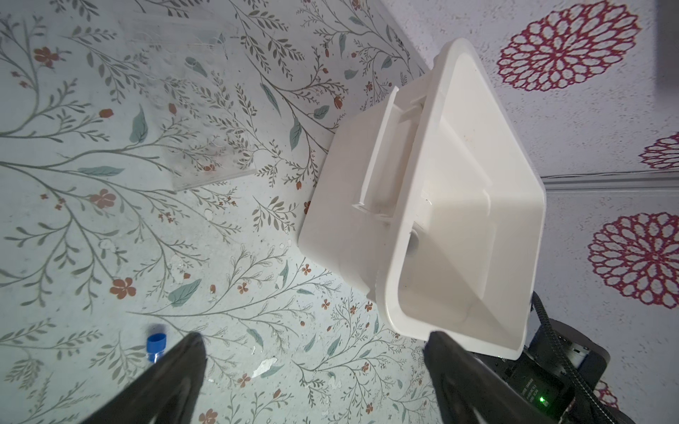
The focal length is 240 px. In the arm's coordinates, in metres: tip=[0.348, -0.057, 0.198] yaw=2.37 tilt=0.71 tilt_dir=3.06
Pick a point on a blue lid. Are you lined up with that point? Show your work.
Blue lid: pixel (156, 342)
Spot straight below the gripper: (215, 255)
Gap right in the image ~ -0.055 m
Gap up in the image ~ -0.067 m
Image right, in the arm's axes = (cos(yaw), sin(yaw)) = (cos(2.37), sin(2.37)) = (-0.717, 0.697)
Image up, in the arm's axes = (-sin(yaw), cos(yaw)) = (-0.697, -0.717)
Move = gap right * image right + gap up * image up = -0.055 * (-0.717, 0.697) + (-0.067) * (-0.697, -0.717) = (0.086, 0.010) m
New position = tip + move = (0.348, -0.057) + (0.086, 0.010) = (0.434, -0.047) m
Distance to move = sqrt(0.086**2 + 0.010**2) = 0.087 m
Lined up (within 0.02 m)? 0.087 >= 0.02, so no
